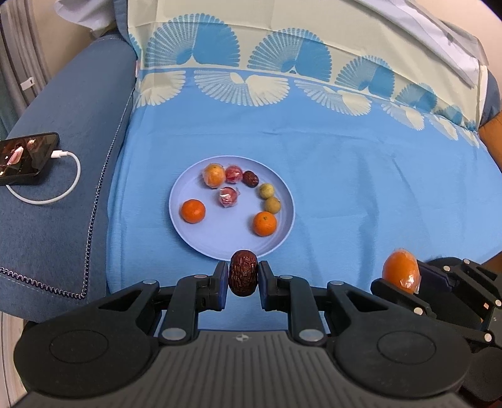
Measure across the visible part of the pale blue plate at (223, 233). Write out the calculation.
True size ≈ 19.9 cm
Edges: (169, 214), (293, 200)
Size in the image = sqrt((293 - 169)^2 + (214 - 200)^2) = 125 px
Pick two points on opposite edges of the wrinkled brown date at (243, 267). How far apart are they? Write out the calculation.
True size ≈ 2.8 cm
Edges: (243, 250), (243, 296)
Size in the image = 296 - 250 = 46 px
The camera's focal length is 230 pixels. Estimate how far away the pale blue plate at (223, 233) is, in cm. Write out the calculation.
Distance = focal length * true size / size in the image = 230 * 19.9 / 125 = 36.6 cm
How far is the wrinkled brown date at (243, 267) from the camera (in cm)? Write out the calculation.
Distance = focal length * true size / size in the image = 230 * 2.8 / 46 = 14.0 cm
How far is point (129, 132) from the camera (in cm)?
44.0
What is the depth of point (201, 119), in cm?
50.6
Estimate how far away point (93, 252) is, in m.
0.269
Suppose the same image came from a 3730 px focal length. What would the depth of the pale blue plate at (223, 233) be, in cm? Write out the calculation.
Distance = focal length * true size / size in the image = 3730 * 19.9 / 125 = 593.8 cm
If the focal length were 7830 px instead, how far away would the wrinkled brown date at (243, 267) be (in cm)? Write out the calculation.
Distance = focal length * true size / size in the image = 7830 * 2.8 / 46 = 476.6 cm
